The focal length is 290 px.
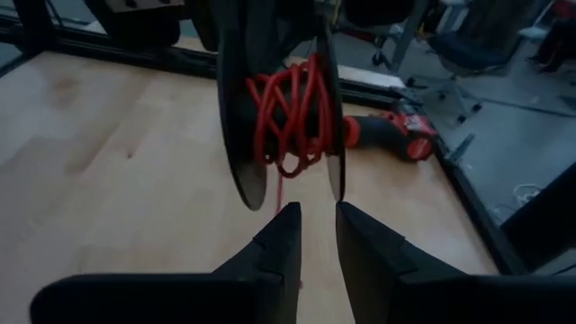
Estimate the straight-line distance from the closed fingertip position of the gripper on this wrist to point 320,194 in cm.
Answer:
28.8

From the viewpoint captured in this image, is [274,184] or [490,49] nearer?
[274,184]

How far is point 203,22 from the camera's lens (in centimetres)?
15.9

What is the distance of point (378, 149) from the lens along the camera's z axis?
498 millimetres

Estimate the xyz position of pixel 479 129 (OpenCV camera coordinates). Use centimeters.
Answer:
(159.3, -28.8, 244.5)

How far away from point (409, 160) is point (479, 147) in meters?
2.137

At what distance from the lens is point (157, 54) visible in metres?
0.546

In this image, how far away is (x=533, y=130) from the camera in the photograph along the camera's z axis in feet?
8.613

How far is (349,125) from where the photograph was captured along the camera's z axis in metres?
0.461

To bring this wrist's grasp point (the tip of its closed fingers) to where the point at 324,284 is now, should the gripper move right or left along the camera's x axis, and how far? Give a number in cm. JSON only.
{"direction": "right", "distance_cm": 2.4}

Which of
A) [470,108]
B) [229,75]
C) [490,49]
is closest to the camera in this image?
[229,75]

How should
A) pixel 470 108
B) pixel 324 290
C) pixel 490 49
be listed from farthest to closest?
pixel 470 108
pixel 490 49
pixel 324 290

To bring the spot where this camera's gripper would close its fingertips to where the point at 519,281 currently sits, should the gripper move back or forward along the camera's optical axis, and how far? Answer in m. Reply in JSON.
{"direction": "back", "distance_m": 0.075}

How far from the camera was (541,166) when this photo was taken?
7.145 ft

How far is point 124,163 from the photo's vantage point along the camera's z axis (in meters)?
0.366

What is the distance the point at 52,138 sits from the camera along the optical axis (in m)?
0.373

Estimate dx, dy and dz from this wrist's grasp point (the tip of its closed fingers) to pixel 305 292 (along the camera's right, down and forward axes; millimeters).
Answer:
(4, 111, 182)

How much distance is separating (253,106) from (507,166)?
8.365ft

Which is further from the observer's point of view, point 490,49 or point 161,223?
point 490,49

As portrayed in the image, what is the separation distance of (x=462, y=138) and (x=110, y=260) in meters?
2.522

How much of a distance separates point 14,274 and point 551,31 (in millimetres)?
5047

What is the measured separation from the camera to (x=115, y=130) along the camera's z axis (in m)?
0.406

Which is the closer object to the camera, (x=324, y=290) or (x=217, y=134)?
(x=324, y=290)

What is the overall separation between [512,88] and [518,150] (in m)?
1.420

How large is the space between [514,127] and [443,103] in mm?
651

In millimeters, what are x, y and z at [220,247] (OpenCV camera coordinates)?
(-74, 89, 309)

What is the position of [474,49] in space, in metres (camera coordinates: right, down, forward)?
(1.461, -0.900, 2.293)
